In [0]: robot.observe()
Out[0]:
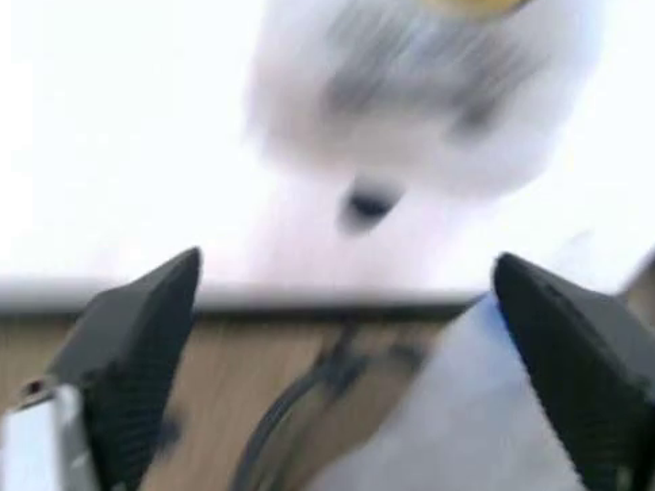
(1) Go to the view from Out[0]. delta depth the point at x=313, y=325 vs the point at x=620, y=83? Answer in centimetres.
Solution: 12.0 cm.
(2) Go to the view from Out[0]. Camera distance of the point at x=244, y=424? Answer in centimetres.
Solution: 53.9 cm.
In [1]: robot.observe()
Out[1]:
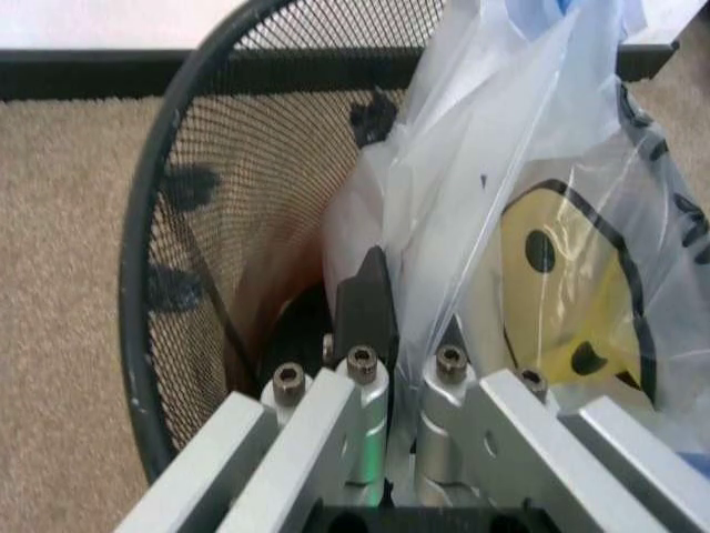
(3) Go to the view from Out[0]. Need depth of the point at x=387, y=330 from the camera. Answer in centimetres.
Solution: 66.3 cm.
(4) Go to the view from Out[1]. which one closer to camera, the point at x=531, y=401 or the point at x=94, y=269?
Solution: The point at x=531, y=401.
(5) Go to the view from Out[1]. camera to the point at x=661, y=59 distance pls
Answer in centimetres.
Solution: 60.4 cm.
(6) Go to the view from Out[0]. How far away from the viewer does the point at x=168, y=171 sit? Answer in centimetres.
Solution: 42.7 cm.
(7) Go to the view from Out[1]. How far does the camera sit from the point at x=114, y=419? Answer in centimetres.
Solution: 33.0 cm.
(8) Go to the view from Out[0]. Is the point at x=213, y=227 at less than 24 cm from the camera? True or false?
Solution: False.
